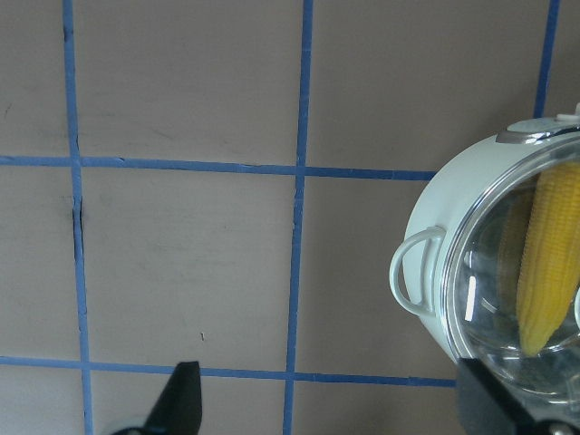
If I'm looking through this camera, how far away is the pot at pixel (435, 227)? about 33.9 cm
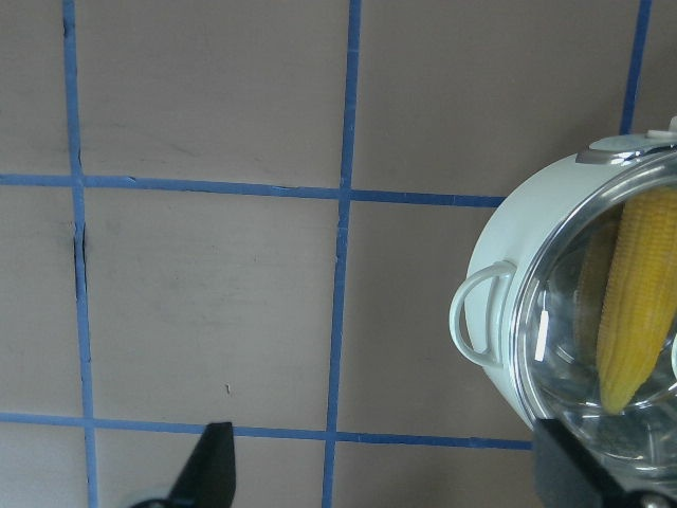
If I'm looking through this camera, how far away is the loop handle at pixel (476, 319)? about 36.8 cm
